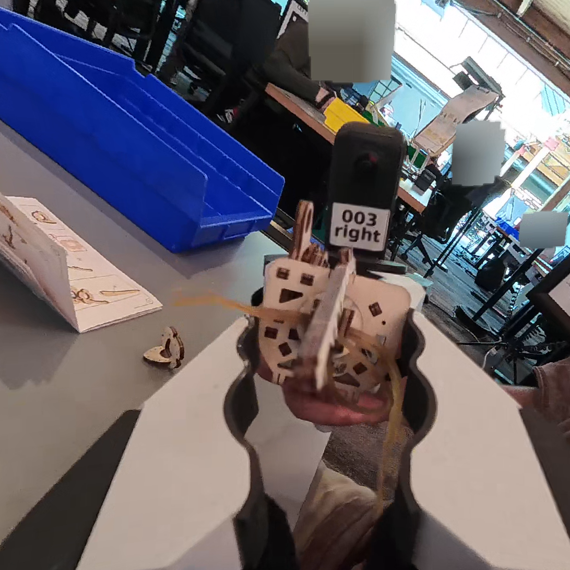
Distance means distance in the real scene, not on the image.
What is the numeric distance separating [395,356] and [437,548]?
0.072 metres

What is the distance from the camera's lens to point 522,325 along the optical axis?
11.794ft

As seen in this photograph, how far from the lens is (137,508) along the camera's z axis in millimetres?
69

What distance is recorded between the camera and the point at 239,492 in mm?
70

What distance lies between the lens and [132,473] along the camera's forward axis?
0.076 m

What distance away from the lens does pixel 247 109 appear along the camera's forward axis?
2.065m

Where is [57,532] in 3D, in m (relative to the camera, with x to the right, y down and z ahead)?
(-0.036, 0.040, 0.066)

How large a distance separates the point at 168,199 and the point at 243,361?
1.363 feet

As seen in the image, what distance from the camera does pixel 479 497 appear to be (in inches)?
2.53

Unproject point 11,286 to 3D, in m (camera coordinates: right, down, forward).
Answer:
(-0.200, 0.006, 0.346)

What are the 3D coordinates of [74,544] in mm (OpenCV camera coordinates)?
(-33, 41, 64)

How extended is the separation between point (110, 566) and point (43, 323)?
0.308 meters

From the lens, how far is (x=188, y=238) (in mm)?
503

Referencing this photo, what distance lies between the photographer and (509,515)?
6.0 cm

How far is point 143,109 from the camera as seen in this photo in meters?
0.710
